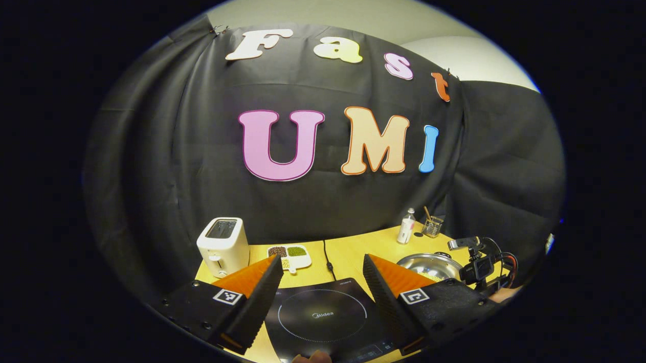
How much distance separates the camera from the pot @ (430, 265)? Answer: Approx. 15in
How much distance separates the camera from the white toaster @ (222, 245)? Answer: Approx. 13in
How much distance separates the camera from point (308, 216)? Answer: Approx. 25in
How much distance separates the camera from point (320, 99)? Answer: Approx. 21in
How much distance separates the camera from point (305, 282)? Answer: Approx. 16in
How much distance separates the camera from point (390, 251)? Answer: Approx. 22in
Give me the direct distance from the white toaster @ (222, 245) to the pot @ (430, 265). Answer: Approx. 25in
